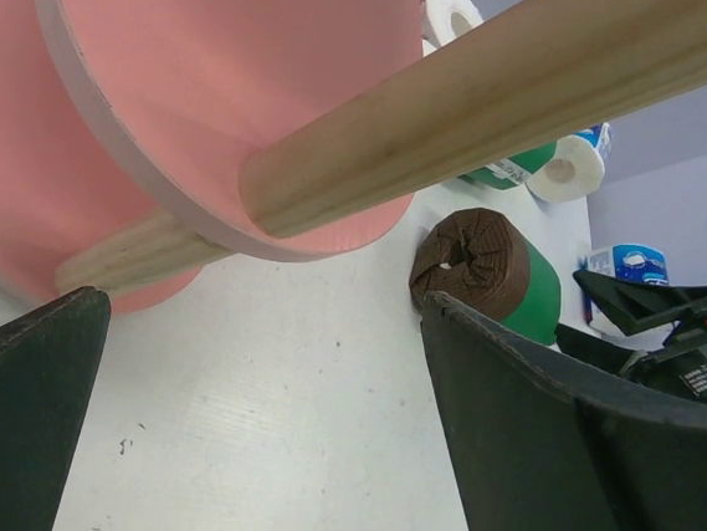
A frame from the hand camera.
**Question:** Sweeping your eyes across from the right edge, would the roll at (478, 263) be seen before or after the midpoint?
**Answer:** Before

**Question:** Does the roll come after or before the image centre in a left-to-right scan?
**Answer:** After

